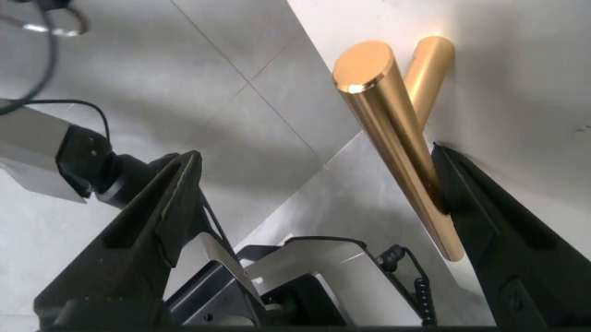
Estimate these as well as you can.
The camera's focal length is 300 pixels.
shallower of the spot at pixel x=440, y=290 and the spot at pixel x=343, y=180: The spot at pixel x=440, y=290
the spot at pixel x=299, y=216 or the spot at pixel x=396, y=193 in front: The spot at pixel x=396, y=193
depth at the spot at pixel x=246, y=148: 79.1 centimetres
